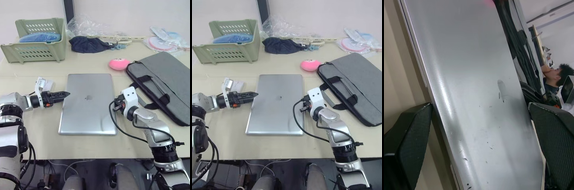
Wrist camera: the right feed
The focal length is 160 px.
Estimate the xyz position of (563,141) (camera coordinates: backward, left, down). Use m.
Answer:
(-0.069, -0.037, 0.020)

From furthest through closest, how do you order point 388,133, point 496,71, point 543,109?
point 496,71, point 543,109, point 388,133

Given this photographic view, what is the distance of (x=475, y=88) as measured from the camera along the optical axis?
0.120m

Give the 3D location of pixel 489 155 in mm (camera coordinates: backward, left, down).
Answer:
(-113, -7, 43)

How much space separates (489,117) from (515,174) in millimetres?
62

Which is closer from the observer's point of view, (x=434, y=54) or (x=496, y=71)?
(x=434, y=54)

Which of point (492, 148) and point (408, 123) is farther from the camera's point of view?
point (492, 148)

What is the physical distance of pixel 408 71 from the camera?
0.296 ft

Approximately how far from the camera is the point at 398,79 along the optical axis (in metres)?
0.086

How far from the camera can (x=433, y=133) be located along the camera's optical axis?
93 millimetres

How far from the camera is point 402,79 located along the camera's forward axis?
8.8 cm

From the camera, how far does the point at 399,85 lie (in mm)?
86

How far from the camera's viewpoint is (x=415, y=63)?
0.303 ft

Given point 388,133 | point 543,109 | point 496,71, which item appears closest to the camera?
point 388,133

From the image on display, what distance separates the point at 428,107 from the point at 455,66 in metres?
0.036

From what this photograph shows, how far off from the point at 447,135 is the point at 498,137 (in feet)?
0.177

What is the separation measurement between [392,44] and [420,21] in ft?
0.074

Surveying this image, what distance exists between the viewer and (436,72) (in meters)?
0.094

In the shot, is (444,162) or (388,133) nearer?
(388,133)

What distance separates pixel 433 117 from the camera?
9.5 cm

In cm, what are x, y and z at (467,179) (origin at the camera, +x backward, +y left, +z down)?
(-9.4, 0.7, 5.2)

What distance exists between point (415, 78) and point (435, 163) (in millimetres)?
53
